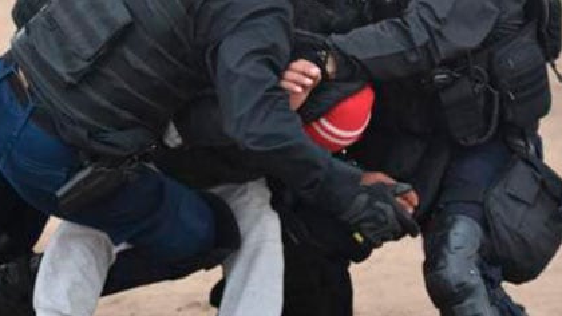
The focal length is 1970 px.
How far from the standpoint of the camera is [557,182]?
18.8 feet

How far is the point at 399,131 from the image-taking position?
5.74 m

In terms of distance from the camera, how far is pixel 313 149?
4999mm

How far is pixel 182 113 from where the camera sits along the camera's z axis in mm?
5305

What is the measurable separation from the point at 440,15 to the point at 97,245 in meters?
1.16

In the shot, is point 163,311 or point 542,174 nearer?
point 542,174

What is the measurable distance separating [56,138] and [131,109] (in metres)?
0.25

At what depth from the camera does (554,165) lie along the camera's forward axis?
10.3 meters

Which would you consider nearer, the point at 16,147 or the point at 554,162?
the point at 16,147

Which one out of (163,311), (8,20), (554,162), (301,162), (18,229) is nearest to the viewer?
(301,162)

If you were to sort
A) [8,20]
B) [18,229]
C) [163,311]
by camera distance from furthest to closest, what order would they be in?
[8,20]
[163,311]
[18,229]

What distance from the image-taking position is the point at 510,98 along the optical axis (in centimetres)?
562

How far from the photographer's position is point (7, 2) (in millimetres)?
16323

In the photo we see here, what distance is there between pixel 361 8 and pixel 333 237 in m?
0.67

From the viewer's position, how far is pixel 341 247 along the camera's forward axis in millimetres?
5791

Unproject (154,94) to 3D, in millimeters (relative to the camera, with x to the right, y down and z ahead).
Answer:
(-330, -166, 5125)

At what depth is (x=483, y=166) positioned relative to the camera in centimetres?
568

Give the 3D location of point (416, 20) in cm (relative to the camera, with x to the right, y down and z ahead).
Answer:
(37, -38, 540)

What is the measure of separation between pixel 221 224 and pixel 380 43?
0.67m

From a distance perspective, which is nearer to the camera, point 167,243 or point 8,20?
point 167,243

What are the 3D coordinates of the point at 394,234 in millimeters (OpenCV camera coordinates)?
(294, 200, 5155)

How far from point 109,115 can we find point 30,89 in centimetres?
31

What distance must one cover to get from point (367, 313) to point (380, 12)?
73.9 inches
